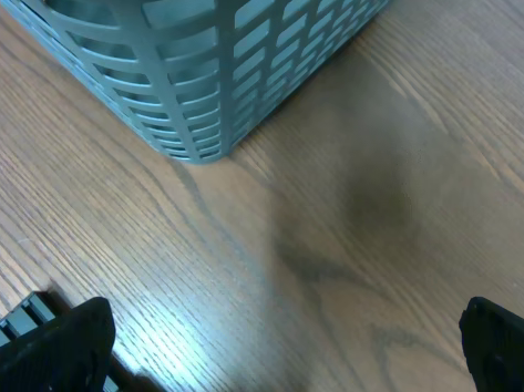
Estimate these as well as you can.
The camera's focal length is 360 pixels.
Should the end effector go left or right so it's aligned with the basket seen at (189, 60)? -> Going by the photo, left.
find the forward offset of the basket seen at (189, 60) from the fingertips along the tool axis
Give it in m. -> It's 0.096 m.
